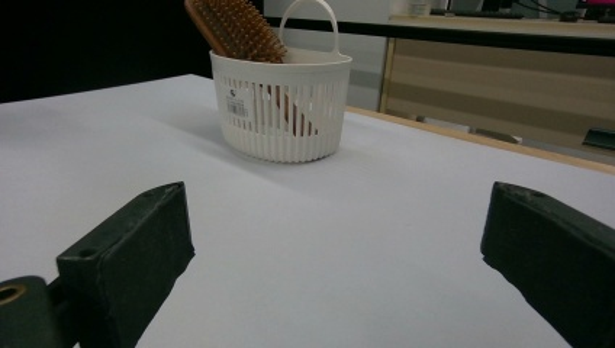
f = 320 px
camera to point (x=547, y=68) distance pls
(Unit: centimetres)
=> 112
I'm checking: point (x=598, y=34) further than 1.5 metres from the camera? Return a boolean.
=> false
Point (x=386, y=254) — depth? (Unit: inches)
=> 9
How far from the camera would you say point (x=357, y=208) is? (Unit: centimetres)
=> 27
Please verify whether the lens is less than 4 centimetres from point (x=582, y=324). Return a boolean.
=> false
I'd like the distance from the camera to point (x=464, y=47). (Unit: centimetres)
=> 125
